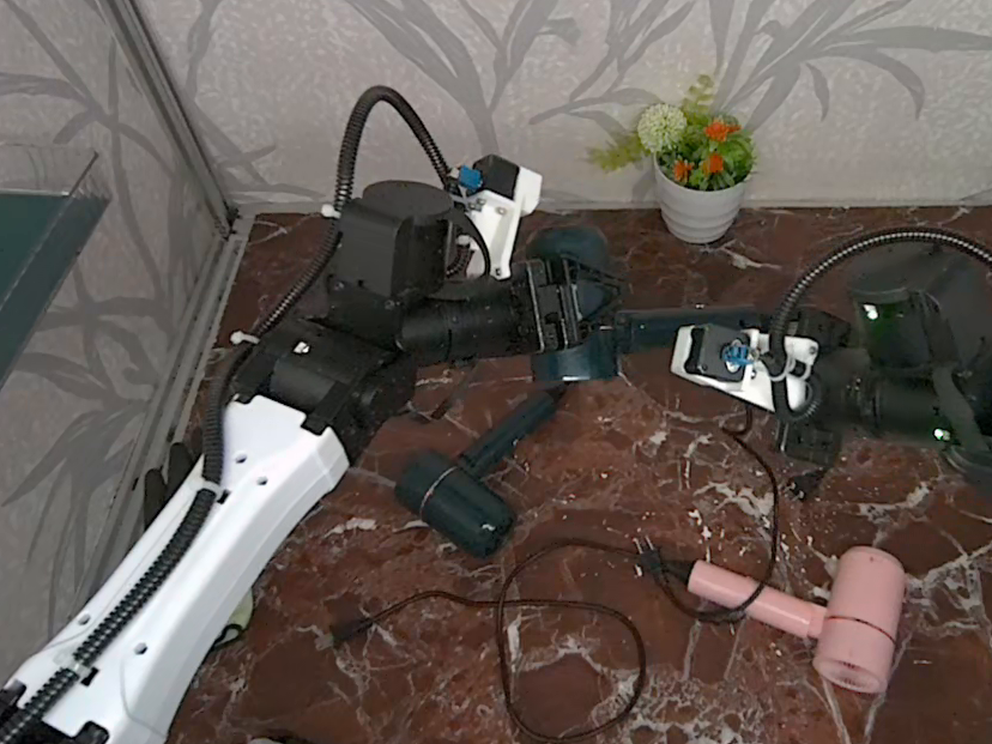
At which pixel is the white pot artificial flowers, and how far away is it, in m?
(703, 161), 1.070 m
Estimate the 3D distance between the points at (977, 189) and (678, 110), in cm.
46.5
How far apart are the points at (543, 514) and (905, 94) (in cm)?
69.7
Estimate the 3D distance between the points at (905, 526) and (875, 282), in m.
0.55
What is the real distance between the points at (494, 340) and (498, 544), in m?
0.37
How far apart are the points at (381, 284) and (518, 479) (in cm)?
48.8
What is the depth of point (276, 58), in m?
1.08
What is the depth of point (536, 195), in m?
0.66
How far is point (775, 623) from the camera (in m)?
0.84
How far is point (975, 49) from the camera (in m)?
1.09
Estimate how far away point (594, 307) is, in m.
0.67
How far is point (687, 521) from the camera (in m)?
0.94
